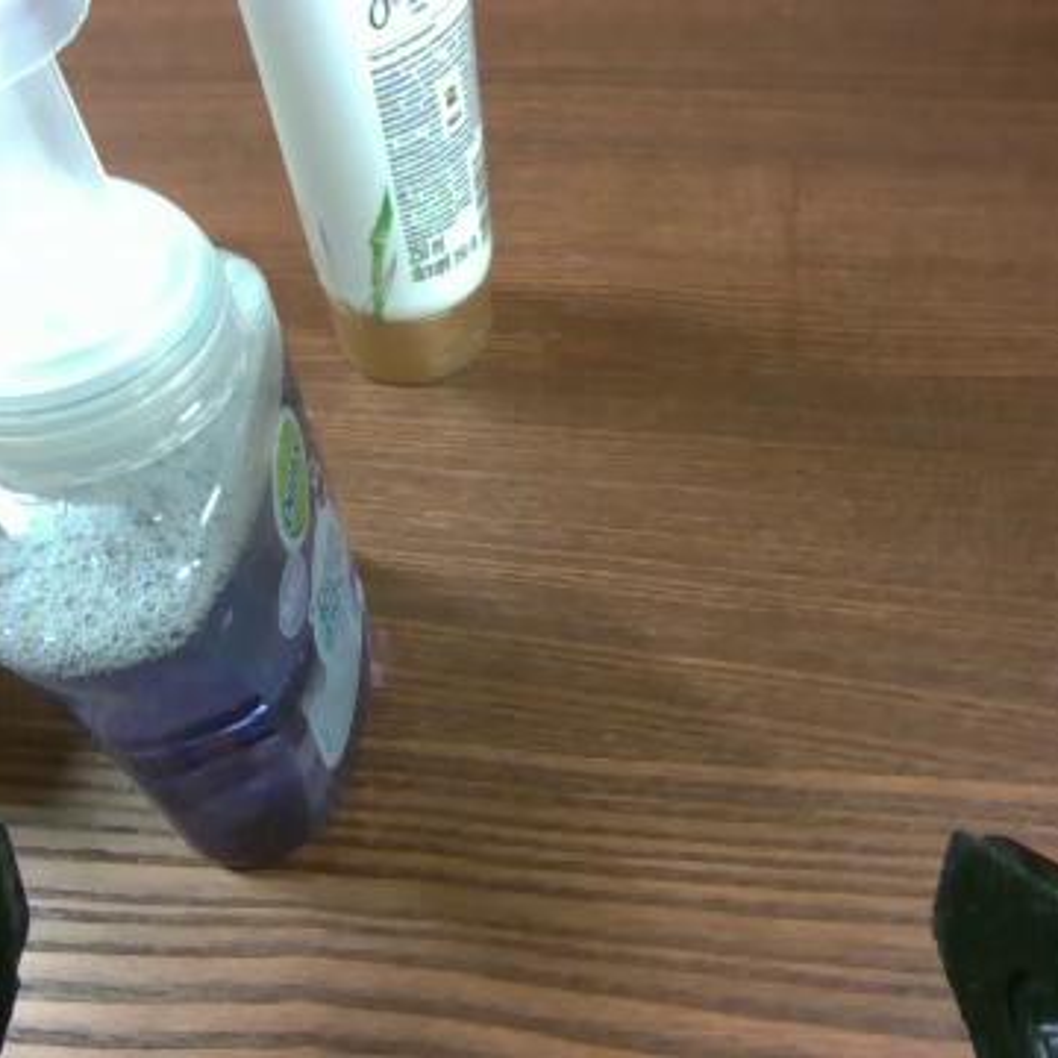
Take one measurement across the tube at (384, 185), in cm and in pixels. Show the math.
True size ≈ 4.9 cm
Edge pixels: (294, 195), (490, 174)
Apparent size = sqrt((490 - 294)^2 + (195 - 174)^2) = 197 px
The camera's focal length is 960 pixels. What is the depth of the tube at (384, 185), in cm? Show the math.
Depth = focal length * true size / apparent size = 960 * 4.9 / 197 = 23.9 cm
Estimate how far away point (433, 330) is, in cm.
26.5
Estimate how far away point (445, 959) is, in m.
0.190
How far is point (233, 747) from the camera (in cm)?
15.8
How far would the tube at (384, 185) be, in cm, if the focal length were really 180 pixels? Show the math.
Depth = focal length * true size / apparent size = 180 * 4.9 / 197 = 4.5 cm
